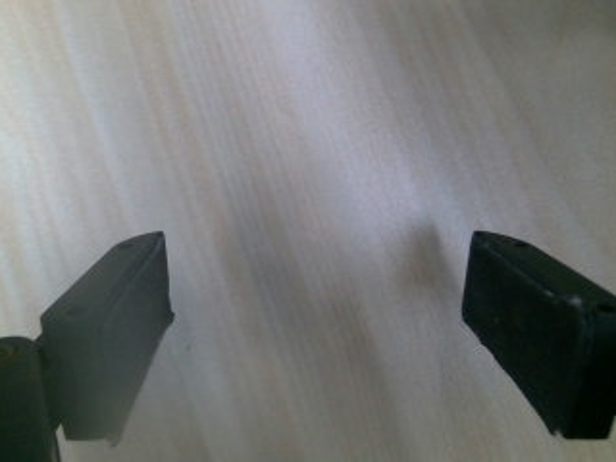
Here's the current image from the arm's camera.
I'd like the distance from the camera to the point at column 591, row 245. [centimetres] 12.5cm.
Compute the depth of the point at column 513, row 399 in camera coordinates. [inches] 5.1in.
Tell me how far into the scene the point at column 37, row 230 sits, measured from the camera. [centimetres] 12.2cm.
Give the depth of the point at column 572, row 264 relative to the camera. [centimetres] 12.6cm.
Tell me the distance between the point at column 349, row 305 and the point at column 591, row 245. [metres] 0.072m.
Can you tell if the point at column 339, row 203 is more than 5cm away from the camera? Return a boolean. True
